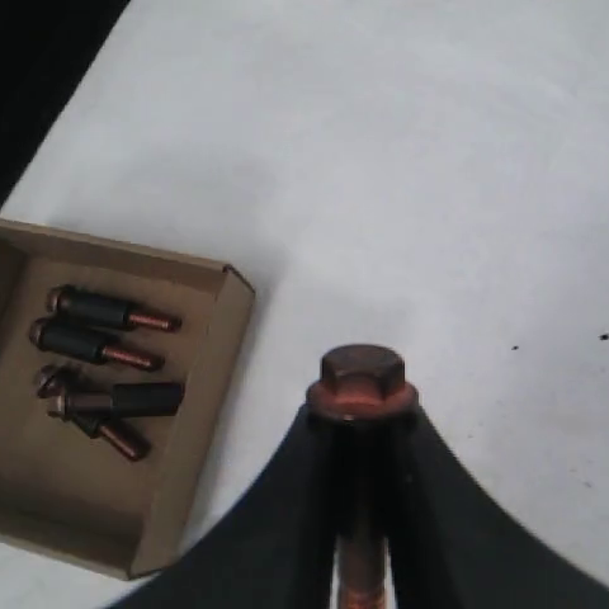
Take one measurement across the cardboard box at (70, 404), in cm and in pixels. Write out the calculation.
True size ≈ 14.7 cm
Endpoints: (32, 549), (114, 242)
Size in pixels = √((114 - 32)² + (549 - 242)²) = 318 px
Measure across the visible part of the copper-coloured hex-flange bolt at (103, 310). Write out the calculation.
True size ≈ 7.5 cm
Endpoints: (47, 296), (176, 329)
Size in pixels = √((176 - 47)² + (329 - 296)²) = 133 px
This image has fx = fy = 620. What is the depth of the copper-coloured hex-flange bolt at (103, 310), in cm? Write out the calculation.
Depth = focal length × true size / size in pixels = 620 × 7.5 / 133 = 35.0 cm
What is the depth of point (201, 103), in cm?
38.2
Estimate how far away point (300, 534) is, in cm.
7.4
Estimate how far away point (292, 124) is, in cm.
37.1
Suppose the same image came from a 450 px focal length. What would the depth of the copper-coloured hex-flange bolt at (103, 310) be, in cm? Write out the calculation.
Depth = focal length × true size / size in pixels = 450 × 7.5 / 133 = 25.4 cm
